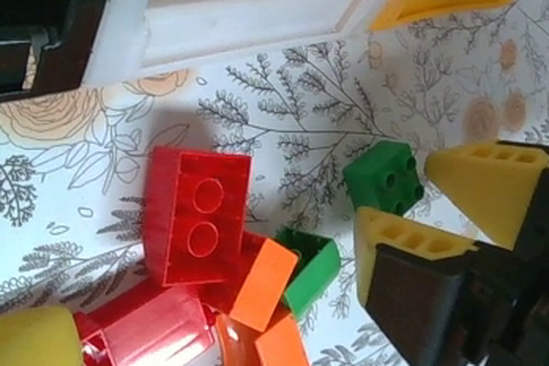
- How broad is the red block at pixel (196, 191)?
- 3.6 centimeters
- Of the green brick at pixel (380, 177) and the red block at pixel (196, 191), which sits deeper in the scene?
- the green brick
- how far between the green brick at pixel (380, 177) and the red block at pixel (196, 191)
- 10.3 centimeters
